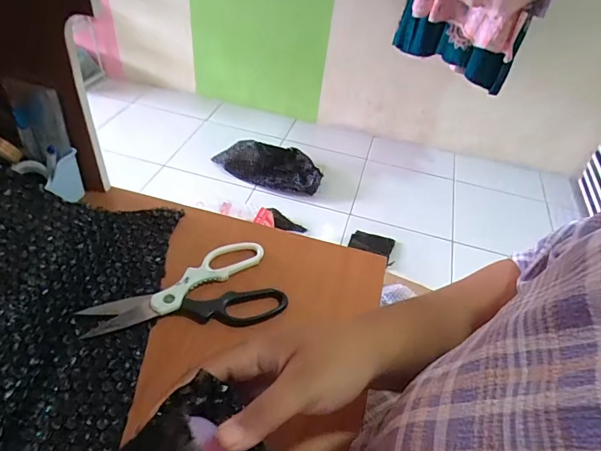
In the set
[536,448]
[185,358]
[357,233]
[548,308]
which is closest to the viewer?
[536,448]

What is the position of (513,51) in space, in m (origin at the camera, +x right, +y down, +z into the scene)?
(0.686, -0.562, 1.314)

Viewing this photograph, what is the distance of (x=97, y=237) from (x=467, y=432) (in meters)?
0.422

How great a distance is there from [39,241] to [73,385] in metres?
0.164

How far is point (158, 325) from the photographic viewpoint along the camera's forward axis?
0.399 m

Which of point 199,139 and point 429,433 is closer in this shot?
point 429,433

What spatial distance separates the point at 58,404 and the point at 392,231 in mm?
1351

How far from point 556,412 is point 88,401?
33.9 centimetres

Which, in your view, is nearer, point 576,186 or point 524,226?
point 524,226

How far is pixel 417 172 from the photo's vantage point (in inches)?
73.25

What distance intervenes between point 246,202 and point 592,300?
4.908 ft

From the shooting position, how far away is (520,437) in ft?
0.575

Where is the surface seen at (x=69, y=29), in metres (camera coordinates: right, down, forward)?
(-0.221, -0.187, 0.390)

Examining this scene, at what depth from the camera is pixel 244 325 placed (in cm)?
41.1

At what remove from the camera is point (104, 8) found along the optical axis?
185.5cm

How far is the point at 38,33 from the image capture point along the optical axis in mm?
392

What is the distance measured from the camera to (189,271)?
1.441ft

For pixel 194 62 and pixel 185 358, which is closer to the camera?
pixel 185 358

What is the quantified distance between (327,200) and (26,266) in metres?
1.299

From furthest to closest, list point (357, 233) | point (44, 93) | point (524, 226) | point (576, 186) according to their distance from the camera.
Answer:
1. point (576, 186)
2. point (524, 226)
3. point (357, 233)
4. point (44, 93)

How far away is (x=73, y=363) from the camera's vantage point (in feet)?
1.187

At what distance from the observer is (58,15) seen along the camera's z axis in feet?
1.248

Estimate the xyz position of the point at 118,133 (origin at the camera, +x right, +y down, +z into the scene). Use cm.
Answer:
(-91.7, -46.3, 205.0)
